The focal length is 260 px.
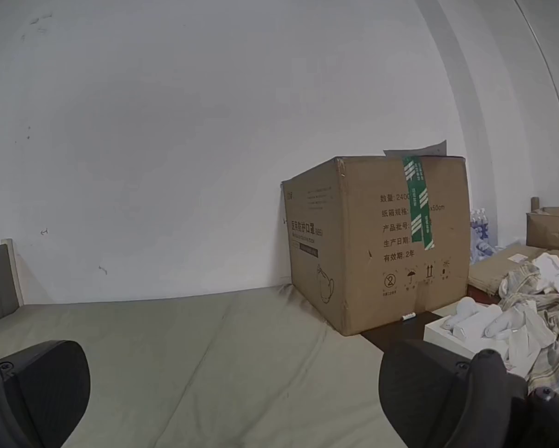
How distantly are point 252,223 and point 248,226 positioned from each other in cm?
2.2

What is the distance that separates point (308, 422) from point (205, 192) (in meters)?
1.03

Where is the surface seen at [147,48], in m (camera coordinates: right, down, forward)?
(-0.667, -0.952, 1.068)

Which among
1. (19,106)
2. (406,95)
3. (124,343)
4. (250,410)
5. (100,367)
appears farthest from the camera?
(406,95)

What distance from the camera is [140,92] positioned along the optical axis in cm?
107.6

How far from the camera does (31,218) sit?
37.20 inches

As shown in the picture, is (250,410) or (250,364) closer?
(250,410)

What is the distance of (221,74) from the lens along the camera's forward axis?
1173 millimetres

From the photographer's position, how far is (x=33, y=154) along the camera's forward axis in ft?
3.06

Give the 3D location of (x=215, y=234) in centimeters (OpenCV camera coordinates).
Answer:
(-29.7, 4.8, 120.1)

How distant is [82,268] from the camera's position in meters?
1.04

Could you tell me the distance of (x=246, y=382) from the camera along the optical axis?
50.9 centimetres

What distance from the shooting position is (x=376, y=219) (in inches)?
27.71

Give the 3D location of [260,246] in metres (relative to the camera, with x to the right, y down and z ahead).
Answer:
(-0.090, 0.107, 1.257)

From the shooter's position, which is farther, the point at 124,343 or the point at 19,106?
the point at 19,106

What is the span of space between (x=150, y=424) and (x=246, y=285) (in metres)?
0.90

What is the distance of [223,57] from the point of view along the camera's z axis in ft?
3.84

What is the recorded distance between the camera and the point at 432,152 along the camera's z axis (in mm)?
738

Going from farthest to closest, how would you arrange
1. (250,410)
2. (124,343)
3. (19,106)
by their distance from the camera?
(19,106)
(124,343)
(250,410)

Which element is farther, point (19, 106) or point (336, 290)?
point (19, 106)

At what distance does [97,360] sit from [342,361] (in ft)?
2.15

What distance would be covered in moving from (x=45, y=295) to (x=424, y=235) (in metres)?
1.73

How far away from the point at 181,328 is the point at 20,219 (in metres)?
1.12
